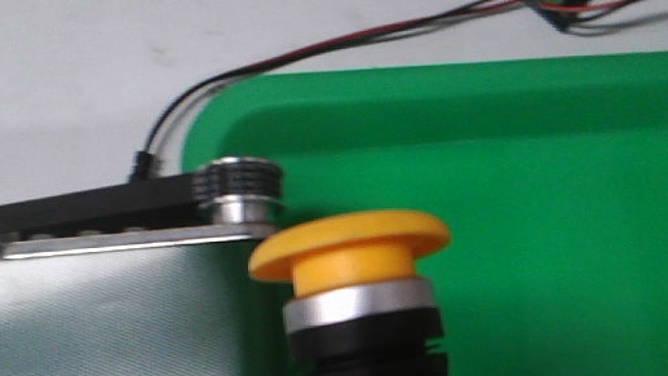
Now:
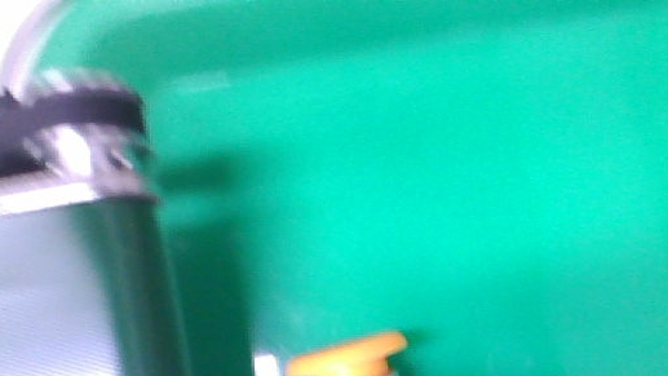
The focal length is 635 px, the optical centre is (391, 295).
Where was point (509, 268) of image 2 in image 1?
[528, 319]
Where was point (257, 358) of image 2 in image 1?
hidden
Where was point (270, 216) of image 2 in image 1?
hidden
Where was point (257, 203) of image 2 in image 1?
hidden
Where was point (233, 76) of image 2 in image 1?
[320, 152]
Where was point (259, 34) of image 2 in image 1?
[346, 122]
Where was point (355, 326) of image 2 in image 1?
hidden
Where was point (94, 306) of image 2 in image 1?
[234, 318]
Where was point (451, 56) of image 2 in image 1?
[491, 149]
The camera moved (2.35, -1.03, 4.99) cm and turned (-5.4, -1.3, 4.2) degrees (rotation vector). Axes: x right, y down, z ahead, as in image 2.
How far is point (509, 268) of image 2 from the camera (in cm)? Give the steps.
In image 1: (528, 319)
Lens distortion: small
Without the rotation = (528, 319) rotated by (5.4, 1.3, -4.2) degrees = (543, 248)
Shift in x = 543 − 509 = 34 px
Pixels from centre = 543 − 391 = 152 px
Depth = (focal length × move right − pixels from centre × move ahead) ÷ shift = (635 × 2.35 − 152 × 4.99) ÷ 34 = (1492.25 − 758.48) ÷ 34 = 733.77 ÷ 34 = 21.6 cm
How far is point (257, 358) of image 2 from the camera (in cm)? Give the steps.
In image 1: hidden, so can't triangulate
Estimated depth ≈ 21.0 cm
